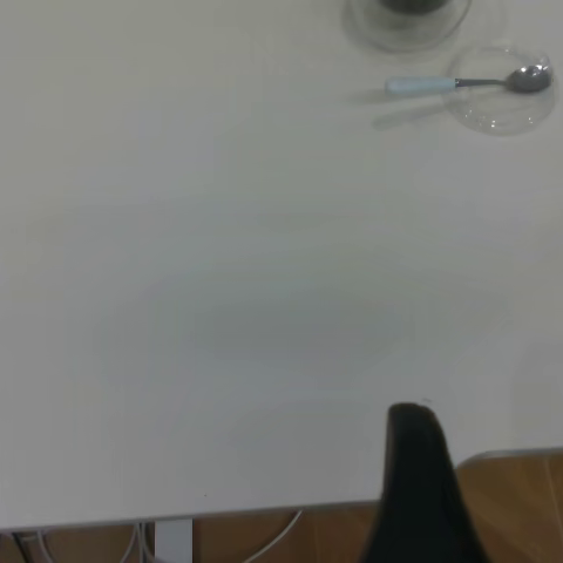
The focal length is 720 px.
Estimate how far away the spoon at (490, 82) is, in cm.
58.4
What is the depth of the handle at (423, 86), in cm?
58.6
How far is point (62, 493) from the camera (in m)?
0.455
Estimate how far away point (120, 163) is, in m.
0.558
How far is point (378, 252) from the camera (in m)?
0.524
